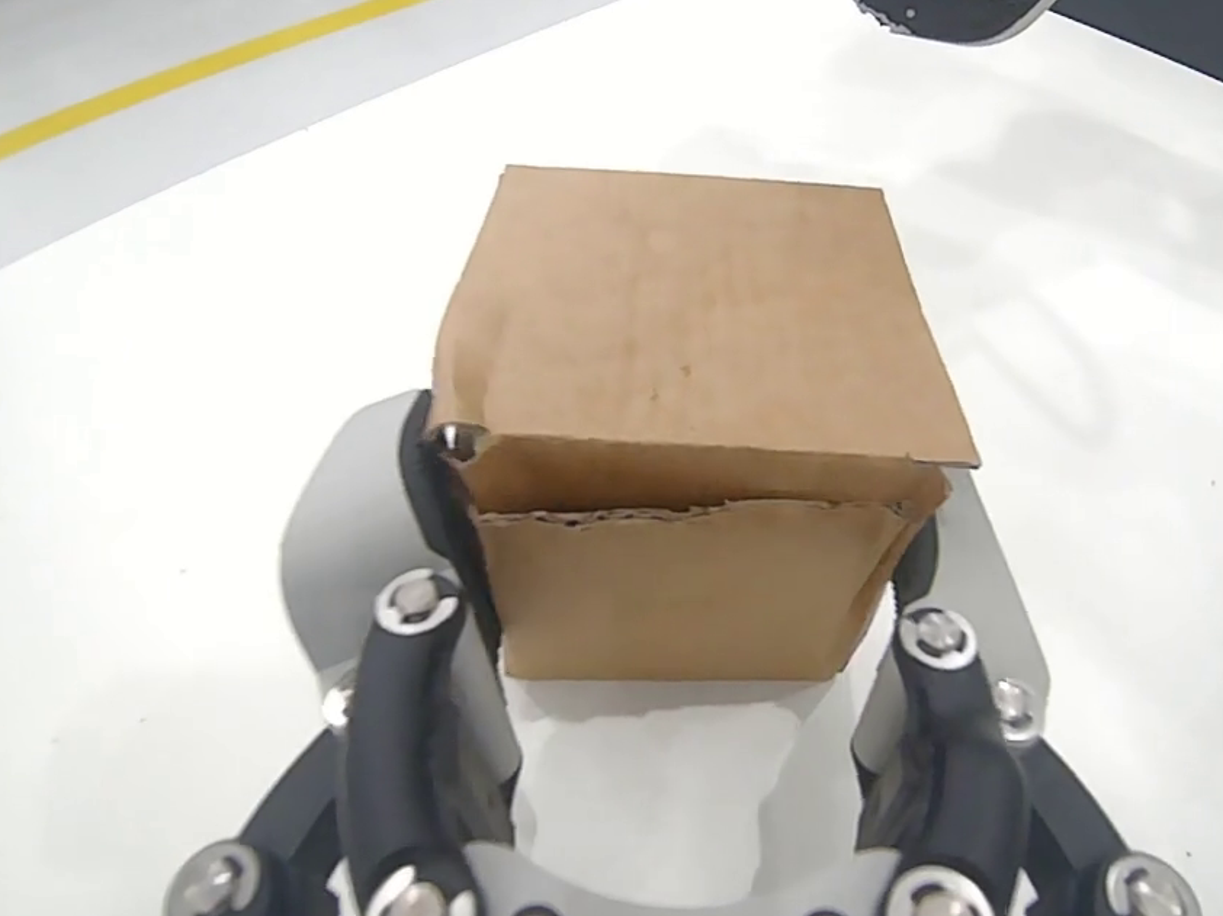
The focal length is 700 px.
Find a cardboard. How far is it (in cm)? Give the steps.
Position in the image: (700, 388)
Edge pixels: (433, 423), (966, 427)
Size in pixels = √((966 − 433)² + (427 − 423)²) = 533 px
Physical size ≈ 7.6 cm
Depth = focal length × physical size / size in pixels = 700 × 7.6 / 533 = 10.0 cm
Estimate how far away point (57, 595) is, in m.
0.163
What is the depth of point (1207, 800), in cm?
15.6
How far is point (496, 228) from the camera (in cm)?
12.8
